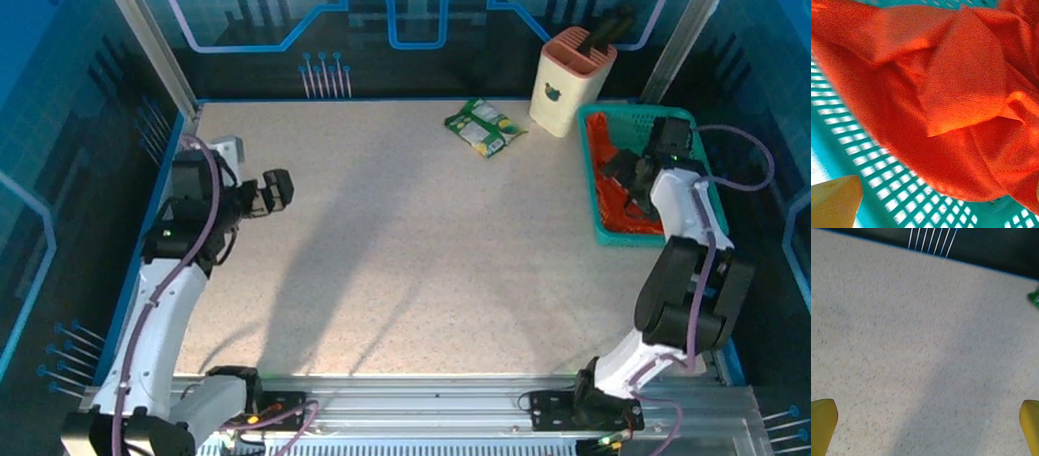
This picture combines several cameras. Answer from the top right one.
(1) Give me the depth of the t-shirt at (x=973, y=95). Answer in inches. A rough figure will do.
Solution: 5
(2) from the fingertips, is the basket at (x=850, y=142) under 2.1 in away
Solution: No.
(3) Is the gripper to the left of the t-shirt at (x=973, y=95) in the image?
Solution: Yes.
